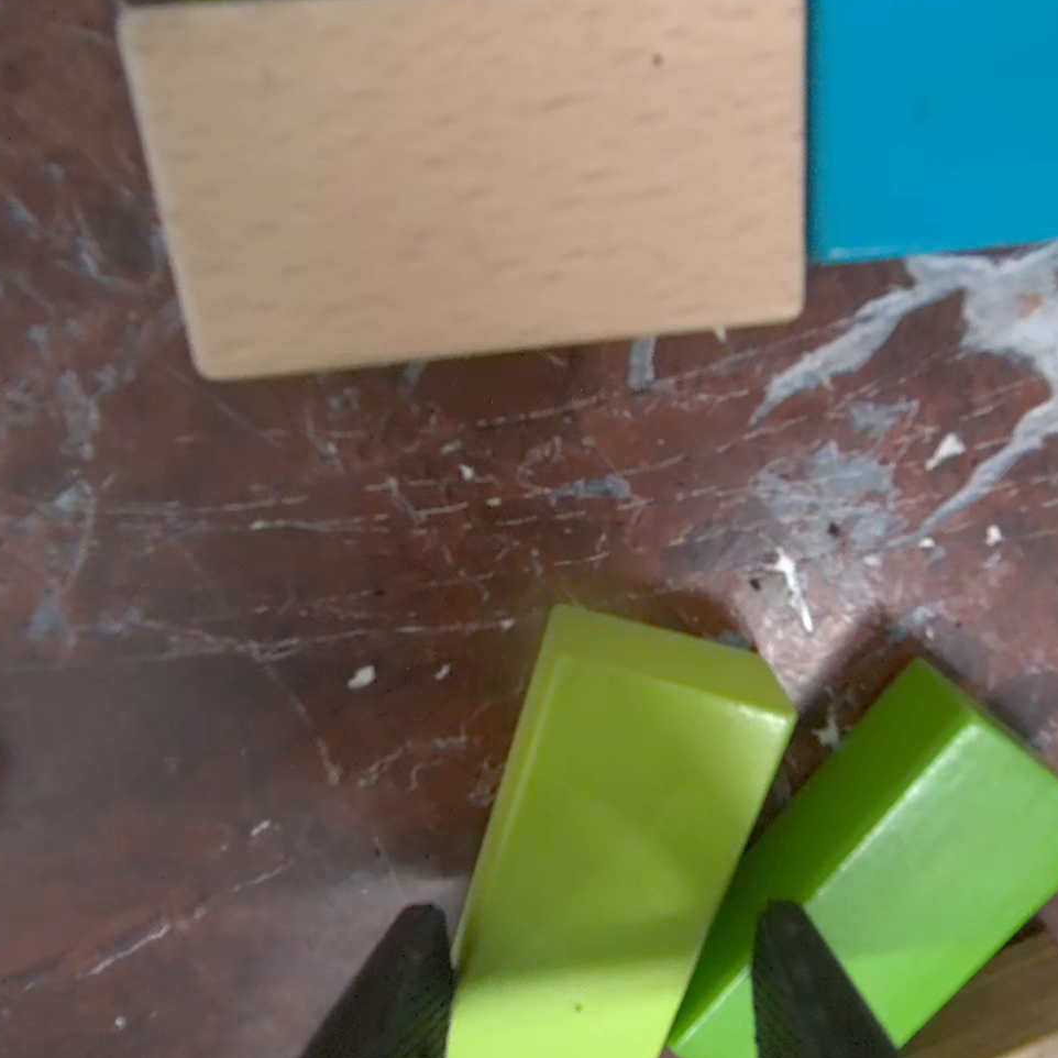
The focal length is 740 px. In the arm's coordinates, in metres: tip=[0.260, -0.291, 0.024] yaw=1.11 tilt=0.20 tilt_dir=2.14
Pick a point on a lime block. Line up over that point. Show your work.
Lime block: at (615, 848)
Spot straight below the gripper: (602, 942)
Gap right in the picture ≈ 0.002 m
Gap up in the picture ≈ 0.014 m
Picture right, in the arm's axes = (cos(yaw), sin(yaw)) = (cos(1.11), sin(1.11)) = (0.445, 0.896)
Picture up, in the arm's axes = (-sin(yaw), cos(yaw)) = (-0.896, 0.445)
Move = gap right × picture right + gap up × picture up = 0.002 × (0.445, 0.896) + 0.014 × (-0.896, 0.445) = (-0.012, 0.008) m
Goal = tip + move = (0.260, -0.291) + (-0.012, 0.008) = (0.248, -0.283) m
Distance to move = √((-0.012)² + 0.008²) = 0.014 m
Already lined up (within 0.02 m)? 0.014 < 0.02, so yes
